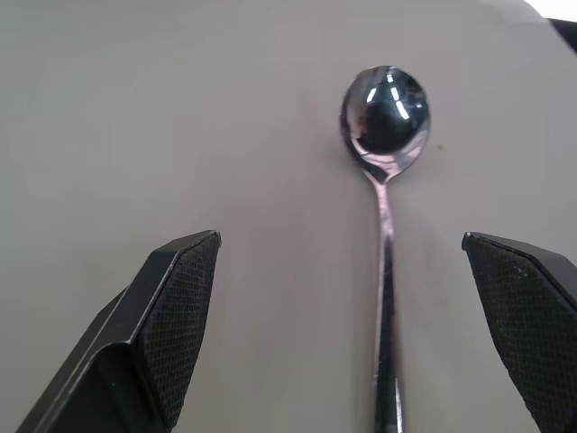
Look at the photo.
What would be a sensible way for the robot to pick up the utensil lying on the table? Close the fingers gently around its thin handle and lift it slowly so it doesn't slip.
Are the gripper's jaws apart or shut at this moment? Open, with jaws apart
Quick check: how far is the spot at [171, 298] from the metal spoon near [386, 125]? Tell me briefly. The straight-line distance between the spot at [171, 298] and the metal spoon near [386, 125] is 4.1 inches.
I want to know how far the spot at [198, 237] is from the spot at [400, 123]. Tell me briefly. distance from the spot at [198, 237] to the spot at [400, 123] is roughly 3.6 inches
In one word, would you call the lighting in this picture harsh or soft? Soft
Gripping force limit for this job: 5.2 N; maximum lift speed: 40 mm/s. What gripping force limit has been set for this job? 5.2 N
